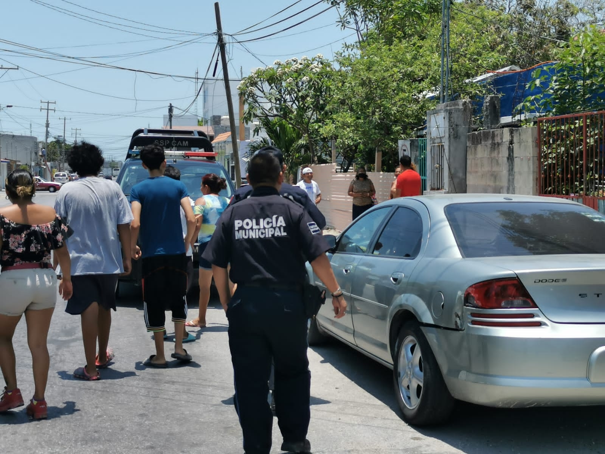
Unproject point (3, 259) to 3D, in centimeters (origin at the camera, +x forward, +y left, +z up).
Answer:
(477, 203, -22)

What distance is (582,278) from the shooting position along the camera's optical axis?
392 centimetres

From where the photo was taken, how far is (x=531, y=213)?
492 centimetres

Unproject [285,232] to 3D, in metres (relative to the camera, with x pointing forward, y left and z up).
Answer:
(3.60, 0.09, -0.03)

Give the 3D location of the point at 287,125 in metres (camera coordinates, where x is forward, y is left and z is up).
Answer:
(25.27, 0.54, 3.66)

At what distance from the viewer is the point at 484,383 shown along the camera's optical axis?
389cm

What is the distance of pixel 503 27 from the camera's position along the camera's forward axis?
25.5 meters

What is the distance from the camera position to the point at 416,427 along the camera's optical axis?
179 inches

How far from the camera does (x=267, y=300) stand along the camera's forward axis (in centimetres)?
353

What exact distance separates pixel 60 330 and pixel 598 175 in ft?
23.0

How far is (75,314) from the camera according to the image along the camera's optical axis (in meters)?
5.64

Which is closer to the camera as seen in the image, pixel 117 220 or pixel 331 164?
pixel 117 220

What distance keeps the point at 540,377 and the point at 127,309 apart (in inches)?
249

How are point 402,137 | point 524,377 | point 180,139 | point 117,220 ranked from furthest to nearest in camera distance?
point 402,137 → point 180,139 → point 117,220 → point 524,377

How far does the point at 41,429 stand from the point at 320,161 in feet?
69.8

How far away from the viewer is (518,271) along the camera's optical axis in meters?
3.95

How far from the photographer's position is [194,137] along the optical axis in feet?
43.5

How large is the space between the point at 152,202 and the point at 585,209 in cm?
358

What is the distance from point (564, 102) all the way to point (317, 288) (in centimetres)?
827

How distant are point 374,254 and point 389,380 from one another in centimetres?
110

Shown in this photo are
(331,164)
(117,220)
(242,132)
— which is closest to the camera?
(117,220)

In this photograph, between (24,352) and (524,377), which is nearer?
(524,377)

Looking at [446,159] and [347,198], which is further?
[347,198]
